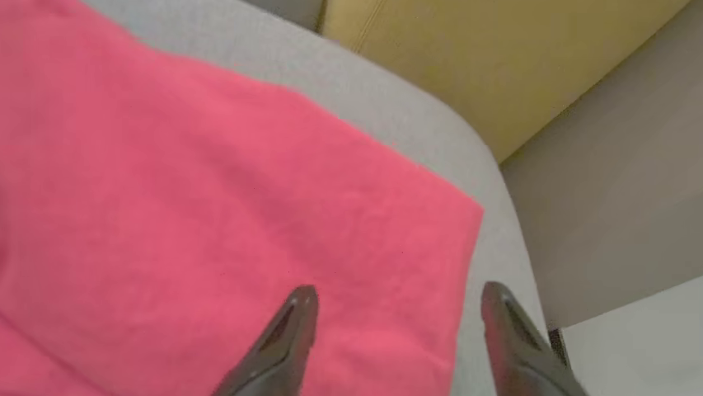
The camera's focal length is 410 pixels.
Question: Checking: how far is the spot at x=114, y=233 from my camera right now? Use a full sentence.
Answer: Along the camera's viewing axis, the spot at x=114, y=233 is 12.5cm out.

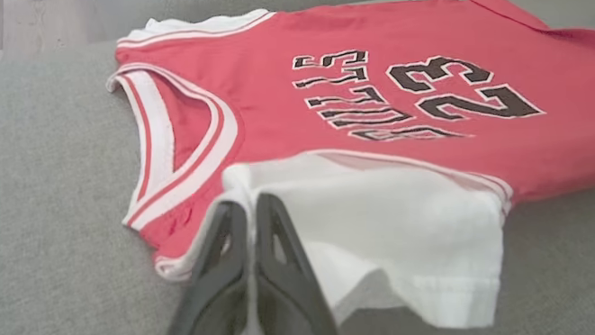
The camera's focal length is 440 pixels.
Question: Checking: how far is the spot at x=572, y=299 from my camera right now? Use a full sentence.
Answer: Along the camera's viewing axis, the spot at x=572, y=299 is 23.4cm out.

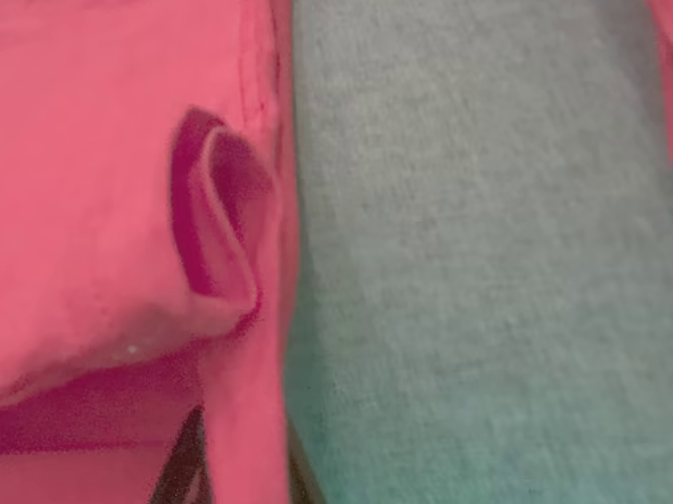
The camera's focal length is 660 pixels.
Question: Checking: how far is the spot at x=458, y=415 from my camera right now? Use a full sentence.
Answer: Along the camera's viewing axis, the spot at x=458, y=415 is 11.6cm out.

